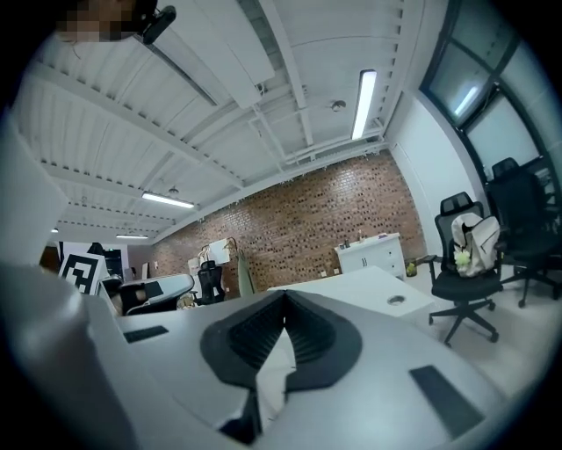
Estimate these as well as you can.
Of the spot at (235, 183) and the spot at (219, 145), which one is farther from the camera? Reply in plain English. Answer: The spot at (235, 183) is deeper.
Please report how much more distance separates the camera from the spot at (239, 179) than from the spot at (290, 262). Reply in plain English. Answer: 0.41 meters more distance.
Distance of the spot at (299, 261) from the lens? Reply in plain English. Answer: It's about 2.54 meters away.
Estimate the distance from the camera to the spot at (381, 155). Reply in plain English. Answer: 2.20 meters, roughly.
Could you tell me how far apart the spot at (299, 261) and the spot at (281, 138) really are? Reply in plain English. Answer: Looks like 2.32 meters.
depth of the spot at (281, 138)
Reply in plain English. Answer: Estimated at 2.14 meters.
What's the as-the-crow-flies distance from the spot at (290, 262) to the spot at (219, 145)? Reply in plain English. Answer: Looks like 2.49 meters.
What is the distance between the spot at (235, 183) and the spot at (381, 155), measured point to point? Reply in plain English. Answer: It comes to 3.21 meters.
